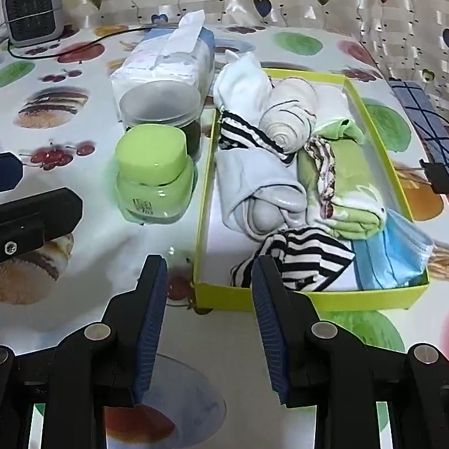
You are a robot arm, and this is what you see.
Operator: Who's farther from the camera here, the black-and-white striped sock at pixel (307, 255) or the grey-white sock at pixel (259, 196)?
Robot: Between the black-and-white striped sock at pixel (307, 255) and the grey-white sock at pixel (259, 196), the one lying at greater depth is the grey-white sock.
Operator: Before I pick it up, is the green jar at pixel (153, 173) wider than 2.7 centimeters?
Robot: yes
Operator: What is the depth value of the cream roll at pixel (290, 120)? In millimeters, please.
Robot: Along the camera's viewing axis, the cream roll at pixel (290, 120) is 272 millimeters out.
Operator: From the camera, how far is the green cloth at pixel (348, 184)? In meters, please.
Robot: In this image, the depth of the green cloth at pixel (348, 184) is roughly 0.222 meters.
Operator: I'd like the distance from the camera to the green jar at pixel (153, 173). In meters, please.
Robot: Relative to the camera, the green jar at pixel (153, 173) sits at a depth of 0.225 meters.
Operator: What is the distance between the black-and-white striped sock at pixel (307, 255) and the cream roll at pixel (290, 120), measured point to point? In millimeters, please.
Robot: A string stretched from the black-and-white striped sock at pixel (307, 255) to the cream roll at pixel (290, 120) would measure 121 millimeters.
